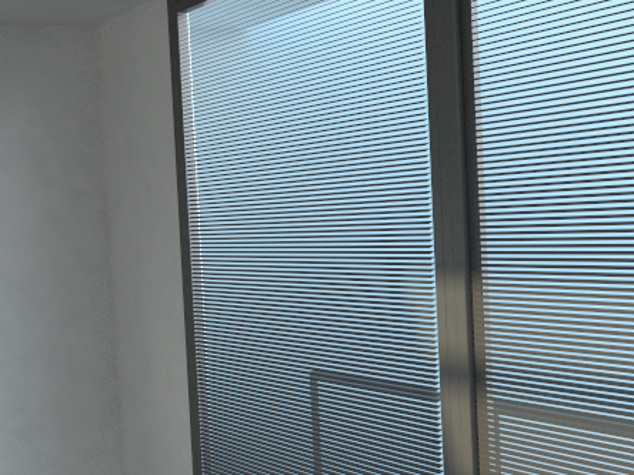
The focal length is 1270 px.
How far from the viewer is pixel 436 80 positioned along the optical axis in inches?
152

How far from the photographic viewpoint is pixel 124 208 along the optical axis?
610cm

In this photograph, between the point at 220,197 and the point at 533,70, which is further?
the point at 220,197

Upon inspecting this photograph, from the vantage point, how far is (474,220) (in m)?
3.73

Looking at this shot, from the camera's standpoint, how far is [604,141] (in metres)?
3.27

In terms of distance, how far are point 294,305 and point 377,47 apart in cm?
106

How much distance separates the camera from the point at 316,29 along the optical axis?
448cm

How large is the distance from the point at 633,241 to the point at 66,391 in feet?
12.1

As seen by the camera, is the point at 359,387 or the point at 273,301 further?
the point at 273,301

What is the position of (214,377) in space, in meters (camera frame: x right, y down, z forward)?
(-0.43, 0.59, 5.33)

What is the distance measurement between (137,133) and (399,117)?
2.16 m

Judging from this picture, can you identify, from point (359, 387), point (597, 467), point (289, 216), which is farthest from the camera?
point (289, 216)

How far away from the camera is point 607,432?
10.8ft

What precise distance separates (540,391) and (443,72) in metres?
0.99

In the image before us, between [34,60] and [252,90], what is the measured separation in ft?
5.55

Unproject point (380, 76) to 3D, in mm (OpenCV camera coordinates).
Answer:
(202, -520, 4147)

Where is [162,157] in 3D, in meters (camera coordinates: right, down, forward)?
(-0.70, -0.36, 5.67)

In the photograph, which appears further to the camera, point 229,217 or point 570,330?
point 229,217

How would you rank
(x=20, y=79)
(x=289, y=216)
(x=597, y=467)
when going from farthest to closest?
(x=20, y=79)
(x=289, y=216)
(x=597, y=467)

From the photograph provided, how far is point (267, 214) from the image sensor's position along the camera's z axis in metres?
4.86

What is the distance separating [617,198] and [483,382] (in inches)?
29.8

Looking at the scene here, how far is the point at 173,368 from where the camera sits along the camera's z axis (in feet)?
18.7

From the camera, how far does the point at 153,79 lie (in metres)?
5.71
